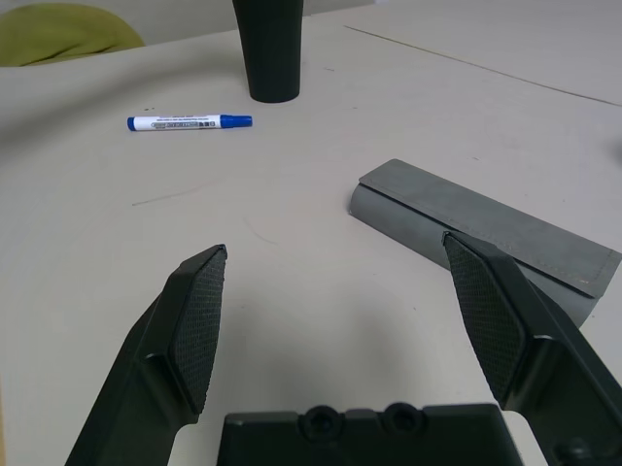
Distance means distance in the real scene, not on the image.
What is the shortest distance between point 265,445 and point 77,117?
43.3cm

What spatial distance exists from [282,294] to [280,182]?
4.62 inches

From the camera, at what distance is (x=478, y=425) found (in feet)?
0.198

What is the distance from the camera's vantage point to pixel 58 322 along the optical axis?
0.680 ft

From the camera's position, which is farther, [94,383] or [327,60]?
[327,60]

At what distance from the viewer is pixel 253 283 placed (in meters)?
0.231

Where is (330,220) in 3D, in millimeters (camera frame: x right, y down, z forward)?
(18, -8, 277)

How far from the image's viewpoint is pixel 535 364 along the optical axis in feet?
0.258

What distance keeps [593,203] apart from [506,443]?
295 mm

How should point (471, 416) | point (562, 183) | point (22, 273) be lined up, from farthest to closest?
point (562, 183)
point (22, 273)
point (471, 416)

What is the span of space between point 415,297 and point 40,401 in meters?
0.199

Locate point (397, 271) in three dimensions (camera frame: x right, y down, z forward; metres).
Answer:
(0.058, 0.025, 0.241)

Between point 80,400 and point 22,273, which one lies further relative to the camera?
point 22,273

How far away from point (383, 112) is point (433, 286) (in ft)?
0.783

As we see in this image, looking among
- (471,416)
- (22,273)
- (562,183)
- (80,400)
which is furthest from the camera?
(562,183)

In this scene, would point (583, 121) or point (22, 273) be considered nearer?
point (22, 273)

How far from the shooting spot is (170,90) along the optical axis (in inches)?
17.69

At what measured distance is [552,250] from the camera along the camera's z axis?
0.211 metres

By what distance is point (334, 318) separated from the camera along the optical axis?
0.214 metres

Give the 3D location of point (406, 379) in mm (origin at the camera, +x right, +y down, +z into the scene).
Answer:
(50, 73, 187)

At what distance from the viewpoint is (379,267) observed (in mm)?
243

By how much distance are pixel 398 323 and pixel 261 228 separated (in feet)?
0.371

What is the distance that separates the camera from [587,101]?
420mm
